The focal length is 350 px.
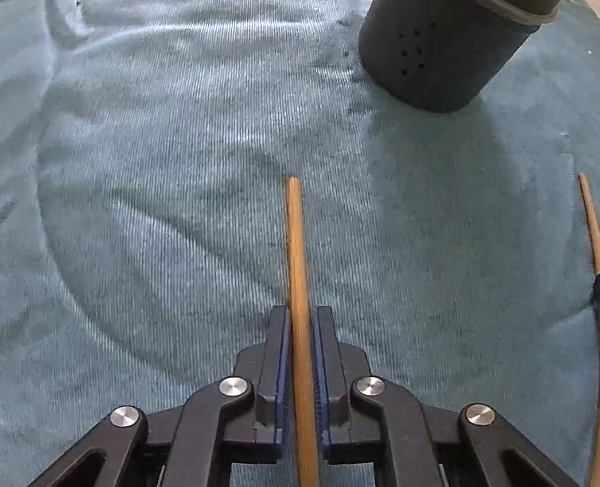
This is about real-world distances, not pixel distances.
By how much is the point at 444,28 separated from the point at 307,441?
0.161 metres

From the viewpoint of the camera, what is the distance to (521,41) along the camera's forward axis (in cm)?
11.3

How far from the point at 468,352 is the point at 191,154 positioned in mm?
146

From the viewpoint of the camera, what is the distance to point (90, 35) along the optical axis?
155 mm

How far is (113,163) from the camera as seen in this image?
13.6cm

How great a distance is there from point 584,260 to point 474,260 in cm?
8.8

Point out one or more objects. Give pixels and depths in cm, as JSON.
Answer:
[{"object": "utensil holder", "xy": [454, 39], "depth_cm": 11.8}, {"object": "towel", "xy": [133, 102], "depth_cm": 14.6}]

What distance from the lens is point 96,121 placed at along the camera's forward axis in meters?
0.140

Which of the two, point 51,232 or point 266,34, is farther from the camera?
point 266,34

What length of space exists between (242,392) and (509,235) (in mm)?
145

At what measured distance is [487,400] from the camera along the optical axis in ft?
0.423

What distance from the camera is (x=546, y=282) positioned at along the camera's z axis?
148 mm

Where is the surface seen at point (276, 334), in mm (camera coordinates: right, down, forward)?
(-7, 27, 103)

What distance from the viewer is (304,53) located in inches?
6.51

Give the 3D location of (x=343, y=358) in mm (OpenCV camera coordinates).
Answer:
(11, 31, 89)

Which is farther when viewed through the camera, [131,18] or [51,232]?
[131,18]

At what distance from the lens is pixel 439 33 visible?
11.9 centimetres

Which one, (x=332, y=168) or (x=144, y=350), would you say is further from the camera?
(x=332, y=168)
